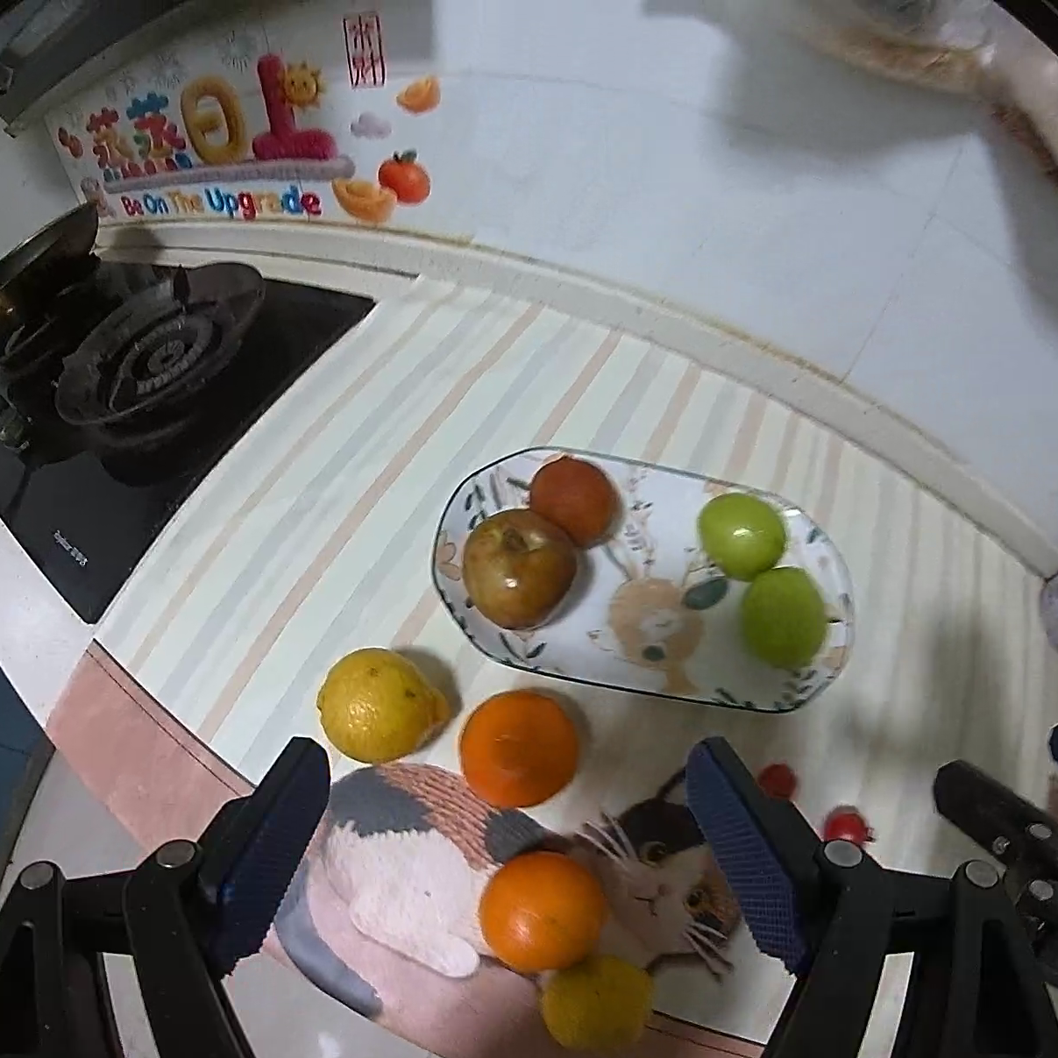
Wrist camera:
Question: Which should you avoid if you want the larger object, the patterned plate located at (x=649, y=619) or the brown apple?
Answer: the brown apple

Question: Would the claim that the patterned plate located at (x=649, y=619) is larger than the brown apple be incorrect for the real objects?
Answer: no

